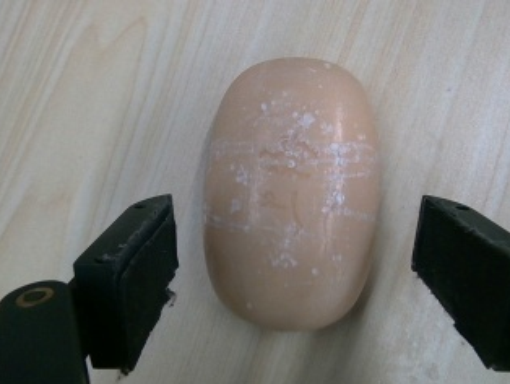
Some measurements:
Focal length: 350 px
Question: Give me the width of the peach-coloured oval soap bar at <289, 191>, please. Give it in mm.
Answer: From the image, the width of the peach-coloured oval soap bar at <289, 191> is estimated at 57 mm.

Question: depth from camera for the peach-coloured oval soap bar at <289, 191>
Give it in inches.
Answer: The camera is separated from the peach-coloured oval soap bar at <289, 191> by 4.3 in.

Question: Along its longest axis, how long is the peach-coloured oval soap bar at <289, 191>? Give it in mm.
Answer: A ruler laid along the peach-coloured oval soap bar at <289, 191> would read about 91 mm.

